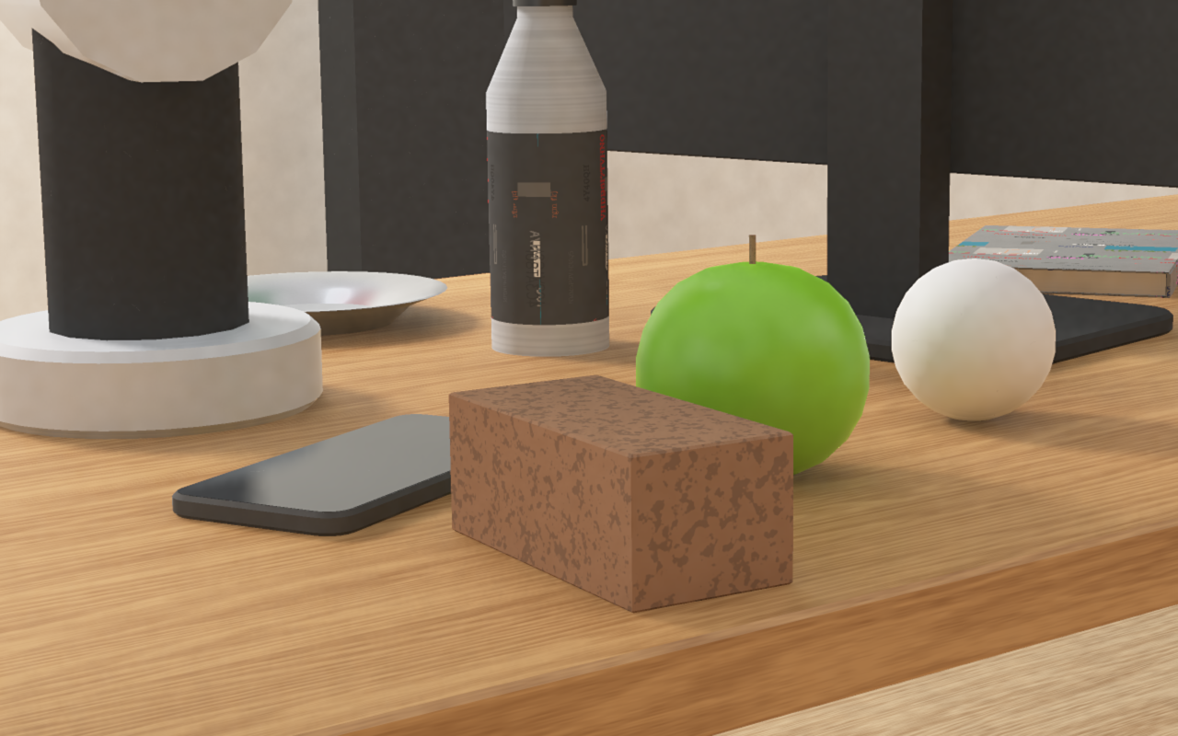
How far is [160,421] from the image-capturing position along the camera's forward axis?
34.72 inches

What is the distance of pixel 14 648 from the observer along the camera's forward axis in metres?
0.616

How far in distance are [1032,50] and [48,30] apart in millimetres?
449

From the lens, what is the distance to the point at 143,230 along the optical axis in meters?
0.897

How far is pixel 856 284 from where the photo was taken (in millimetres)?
1099

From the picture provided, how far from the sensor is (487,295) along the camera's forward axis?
49.13 inches

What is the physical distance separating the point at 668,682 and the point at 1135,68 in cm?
50.6

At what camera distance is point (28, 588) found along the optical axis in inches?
26.57

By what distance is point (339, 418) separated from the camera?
3.017ft

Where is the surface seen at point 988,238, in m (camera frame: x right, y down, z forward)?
(0.241, -0.078, 1.353)

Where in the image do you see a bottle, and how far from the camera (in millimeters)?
(548, 189), 1040 millimeters

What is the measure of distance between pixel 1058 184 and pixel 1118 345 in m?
3.607

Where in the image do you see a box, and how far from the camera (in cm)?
(623, 489), 63.6 cm

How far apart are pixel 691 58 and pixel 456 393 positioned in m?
0.501

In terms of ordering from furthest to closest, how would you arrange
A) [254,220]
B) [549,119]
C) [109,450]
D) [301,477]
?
[254,220]
[549,119]
[109,450]
[301,477]

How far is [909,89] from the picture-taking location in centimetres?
106.2

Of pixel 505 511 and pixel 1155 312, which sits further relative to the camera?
pixel 1155 312

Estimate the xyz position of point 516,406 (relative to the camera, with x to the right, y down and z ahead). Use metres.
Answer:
(-0.023, 0.012, 0.703)

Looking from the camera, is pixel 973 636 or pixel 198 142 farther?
pixel 198 142
